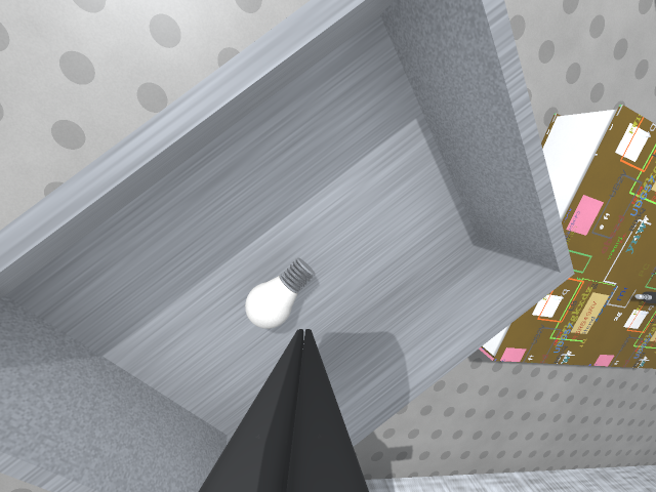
closest to fingertips? the book / the bulb
A: the bulb
B: the book
A
closest to fingertips? pixel (x=613, y=254) / the bin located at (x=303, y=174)
A: pixel (x=613, y=254)
B: the bin
B
closest to fingertips? pixel (x=419, y=287) / pixel (x=293, y=172)
A: pixel (x=419, y=287)
B: pixel (x=293, y=172)
B
